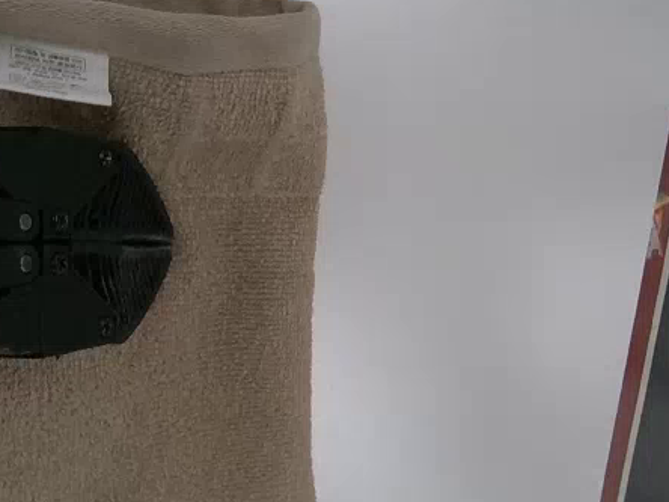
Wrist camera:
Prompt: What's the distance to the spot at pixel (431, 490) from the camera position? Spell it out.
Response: fourteen inches

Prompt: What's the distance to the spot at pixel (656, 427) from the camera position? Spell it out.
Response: one hundred thirty inches

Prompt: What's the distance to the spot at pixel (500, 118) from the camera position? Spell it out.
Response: twelve inches

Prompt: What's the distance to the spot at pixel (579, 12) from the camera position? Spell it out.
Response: thirteen inches

